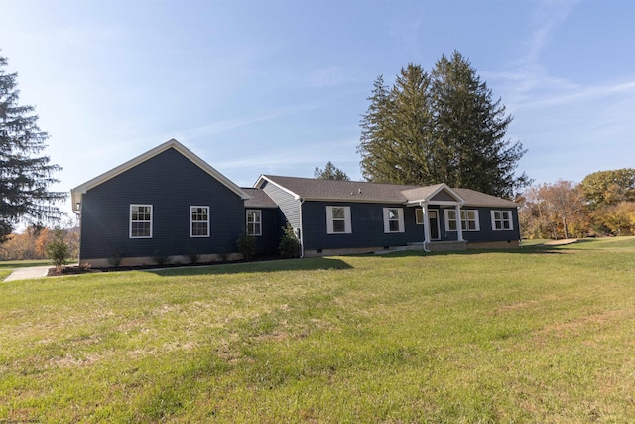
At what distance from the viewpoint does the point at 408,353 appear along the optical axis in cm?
446

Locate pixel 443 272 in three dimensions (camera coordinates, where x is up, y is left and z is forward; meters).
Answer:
(-1.98, -4.11, 11.26)

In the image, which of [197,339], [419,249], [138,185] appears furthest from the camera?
[419,249]

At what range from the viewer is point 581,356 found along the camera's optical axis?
4324mm

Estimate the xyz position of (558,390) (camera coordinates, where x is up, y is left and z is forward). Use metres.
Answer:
(-1.79, -2.42, 3.45)

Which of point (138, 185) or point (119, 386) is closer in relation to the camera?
point (119, 386)

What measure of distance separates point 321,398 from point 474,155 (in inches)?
1462

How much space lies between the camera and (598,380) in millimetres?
3662

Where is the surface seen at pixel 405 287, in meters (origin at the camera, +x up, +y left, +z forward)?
(-1.95, -2.27, 8.88)

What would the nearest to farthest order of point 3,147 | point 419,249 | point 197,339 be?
point 197,339 < point 419,249 < point 3,147

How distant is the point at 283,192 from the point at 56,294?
11.9 m

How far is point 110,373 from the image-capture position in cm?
382

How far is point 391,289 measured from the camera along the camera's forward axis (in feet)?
28.3

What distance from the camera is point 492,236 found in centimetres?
2448

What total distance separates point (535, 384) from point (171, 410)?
361 cm

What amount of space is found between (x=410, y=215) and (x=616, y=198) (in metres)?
36.8

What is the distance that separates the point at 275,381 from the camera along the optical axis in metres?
3.67

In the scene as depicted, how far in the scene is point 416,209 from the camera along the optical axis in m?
21.1

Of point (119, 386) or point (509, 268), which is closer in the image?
point (119, 386)

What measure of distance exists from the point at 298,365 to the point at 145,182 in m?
13.5

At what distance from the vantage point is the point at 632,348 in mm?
4605

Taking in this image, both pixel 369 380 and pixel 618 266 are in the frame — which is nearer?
pixel 369 380

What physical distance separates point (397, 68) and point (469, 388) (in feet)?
134
